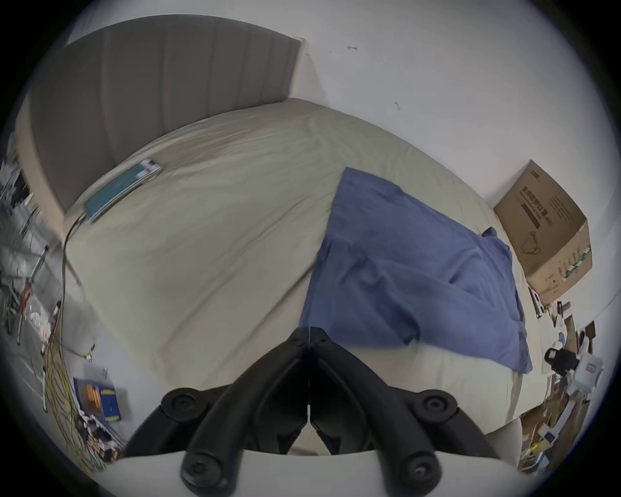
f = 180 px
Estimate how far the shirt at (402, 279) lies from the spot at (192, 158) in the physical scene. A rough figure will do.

41 centimetres

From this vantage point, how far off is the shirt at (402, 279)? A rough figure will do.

22 centimetres

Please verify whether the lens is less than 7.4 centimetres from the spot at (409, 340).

no

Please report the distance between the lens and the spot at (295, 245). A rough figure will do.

22 centimetres

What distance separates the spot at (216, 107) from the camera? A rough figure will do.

42 centimetres

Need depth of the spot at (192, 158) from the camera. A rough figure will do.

27 centimetres

